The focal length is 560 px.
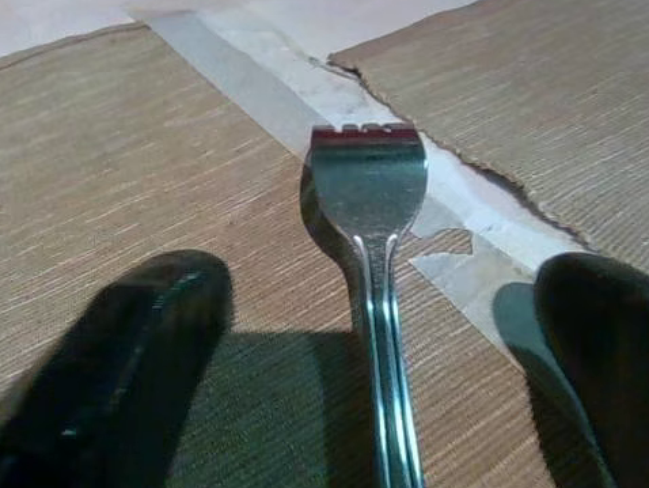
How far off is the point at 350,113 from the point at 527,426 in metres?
0.111

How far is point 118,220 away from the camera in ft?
0.495

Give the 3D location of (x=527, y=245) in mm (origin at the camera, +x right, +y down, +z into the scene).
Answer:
(47, 0, 128)

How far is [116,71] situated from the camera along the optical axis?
0.217 metres

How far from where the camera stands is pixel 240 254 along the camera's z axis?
13.6 centimetres

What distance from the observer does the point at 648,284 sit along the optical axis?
7.9 cm

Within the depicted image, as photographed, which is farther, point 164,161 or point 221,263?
point 164,161

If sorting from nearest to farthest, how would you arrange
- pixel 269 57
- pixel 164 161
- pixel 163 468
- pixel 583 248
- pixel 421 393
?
1. pixel 163 468
2. pixel 421 393
3. pixel 583 248
4. pixel 164 161
5. pixel 269 57

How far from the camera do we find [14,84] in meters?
0.218

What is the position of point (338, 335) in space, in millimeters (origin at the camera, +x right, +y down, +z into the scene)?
(3, 19, 115)

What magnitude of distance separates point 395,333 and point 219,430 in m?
0.036

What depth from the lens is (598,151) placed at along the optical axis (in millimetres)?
147

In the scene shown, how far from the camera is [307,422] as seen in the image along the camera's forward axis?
0.333 ft

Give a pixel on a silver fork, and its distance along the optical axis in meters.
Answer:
(369, 190), 0.116 meters

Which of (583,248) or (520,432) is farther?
(583,248)

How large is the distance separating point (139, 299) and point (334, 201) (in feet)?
0.160

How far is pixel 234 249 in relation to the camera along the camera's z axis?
0.138 metres

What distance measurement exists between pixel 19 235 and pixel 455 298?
11.6cm
